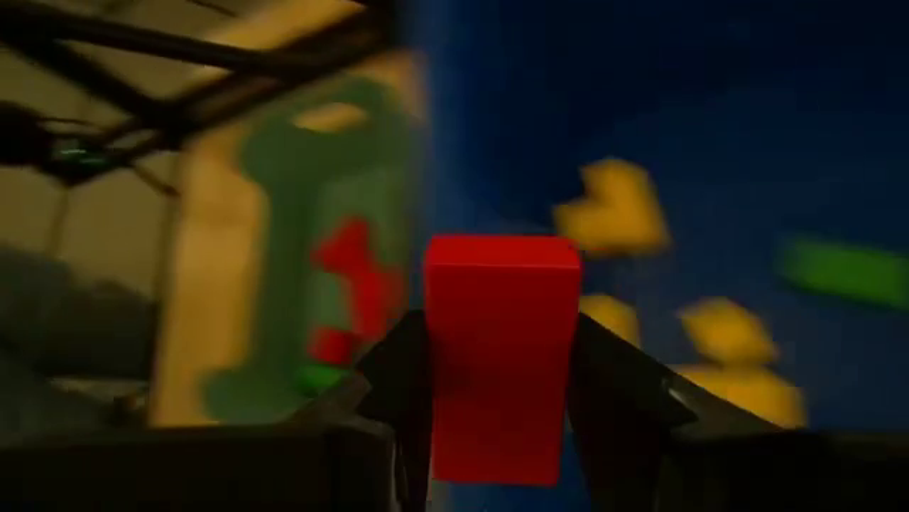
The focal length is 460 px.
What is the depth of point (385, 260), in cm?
45.1
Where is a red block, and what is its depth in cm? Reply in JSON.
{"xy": [503, 279], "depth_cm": 8.9}
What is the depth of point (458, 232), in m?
0.213
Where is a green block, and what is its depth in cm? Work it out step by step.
Location: (857, 272)
Edges: (842, 295), (852, 246)
Span in the image = sqrt((852 - 842)**2 + (295 - 246)**2) = 50 px
Real span ~ 3.3 cm
Distance from the camera = focal length * real span / span in the image = 460 * 3.3 / 50 = 30.4 cm
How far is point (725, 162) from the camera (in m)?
0.346
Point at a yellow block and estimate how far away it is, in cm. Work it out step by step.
Location: (727, 332)
Edges: (708, 298), (744, 363)
Span in the image = sqrt((744 - 708)**2 + (363 - 298)**2) = 74 px
Real span ~ 5.0 cm
Distance from the camera = focal length * real span / span in the image = 460 * 5.0 / 74 = 31.1 cm
